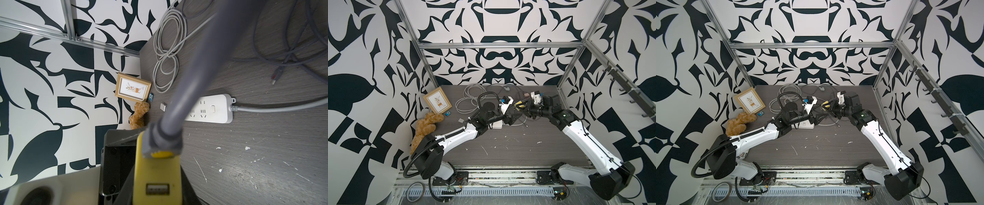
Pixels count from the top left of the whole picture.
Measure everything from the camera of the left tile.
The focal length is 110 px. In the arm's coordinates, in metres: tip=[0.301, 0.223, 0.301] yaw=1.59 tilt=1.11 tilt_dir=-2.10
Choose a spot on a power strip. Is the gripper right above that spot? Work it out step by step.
Power strip: at (212, 108)
Spot straight below the gripper: (278, 132)
Error right in the image ≈ -0.122 m
Error up in the image ≈ 0.043 m
Image right, in the arm's axes = (cos(yaw), sin(yaw)) = (cos(1.59), sin(1.59)) = (-0.019, 1.000)
Image up, in the arm's axes = (-sin(yaw), cos(yaw)) = (-1.000, -0.019)
Move = error right × image right + error up × image up = -0.122 × (-0.019, 1.000) + 0.043 × (-1.000, -0.019) = (-0.041, -0.123) m
Target = tip + move = (0.301, 0.223) + (-0.041, -0.123) = (0.260, 0.100) m
Length of the move = √((-0.041)² + (-0.123)²) = 0.130 m
Lined up (within 0.02 m)? 0.130 ≥ 0.02, so no
